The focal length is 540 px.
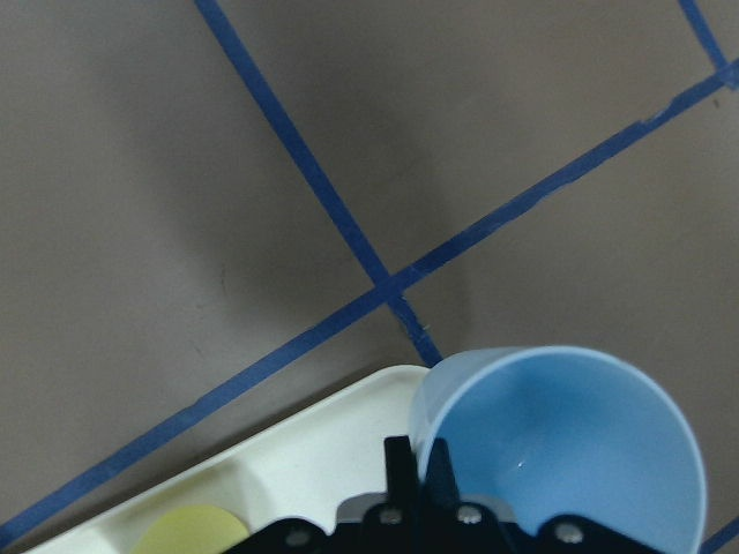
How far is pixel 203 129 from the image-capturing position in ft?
0.898

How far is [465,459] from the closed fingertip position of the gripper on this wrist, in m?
0.089

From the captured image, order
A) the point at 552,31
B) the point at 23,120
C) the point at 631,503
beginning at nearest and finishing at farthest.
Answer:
1. the point at 631,503
2. the point at 23,120
3. the point at 552,31

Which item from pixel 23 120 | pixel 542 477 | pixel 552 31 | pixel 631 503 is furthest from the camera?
pixel 552 31

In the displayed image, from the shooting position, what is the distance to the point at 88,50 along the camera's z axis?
26.4 cm

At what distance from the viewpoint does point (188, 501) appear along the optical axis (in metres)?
0.276

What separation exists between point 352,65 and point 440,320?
5.68 inches

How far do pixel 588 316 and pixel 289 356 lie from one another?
0.170 meters

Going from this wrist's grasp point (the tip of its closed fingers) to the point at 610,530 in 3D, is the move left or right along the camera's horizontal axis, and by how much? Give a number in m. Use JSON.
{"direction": "right", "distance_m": 0.035}

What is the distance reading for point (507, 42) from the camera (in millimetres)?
294

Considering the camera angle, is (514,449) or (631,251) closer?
(514,449)

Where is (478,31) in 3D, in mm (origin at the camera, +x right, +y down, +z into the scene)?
(58, -135, 292)

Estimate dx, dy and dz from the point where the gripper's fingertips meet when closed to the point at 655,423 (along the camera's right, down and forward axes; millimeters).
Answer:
(82, -9, 19)

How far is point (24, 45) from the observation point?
0.260 metres

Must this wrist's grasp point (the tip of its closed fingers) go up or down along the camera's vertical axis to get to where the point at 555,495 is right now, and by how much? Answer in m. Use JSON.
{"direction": "down", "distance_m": 0.029}

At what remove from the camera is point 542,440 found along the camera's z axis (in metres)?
0.233

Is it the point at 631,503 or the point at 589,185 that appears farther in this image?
the point at 589,185

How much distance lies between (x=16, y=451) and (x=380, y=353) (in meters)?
0.189

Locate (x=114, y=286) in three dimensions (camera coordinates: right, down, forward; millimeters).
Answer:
(-130, 4, 270)

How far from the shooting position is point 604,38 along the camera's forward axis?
302 millimetres

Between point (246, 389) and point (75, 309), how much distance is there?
0.094m

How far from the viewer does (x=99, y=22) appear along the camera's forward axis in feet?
0.869

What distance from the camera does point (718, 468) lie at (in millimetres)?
322

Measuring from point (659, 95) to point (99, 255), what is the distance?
31.9 centimetres

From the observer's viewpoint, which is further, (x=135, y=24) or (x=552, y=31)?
(x=552, y=31)

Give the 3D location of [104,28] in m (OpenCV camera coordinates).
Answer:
(-0.133, -0.125, 0.265)

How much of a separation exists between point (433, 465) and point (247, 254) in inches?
6.80
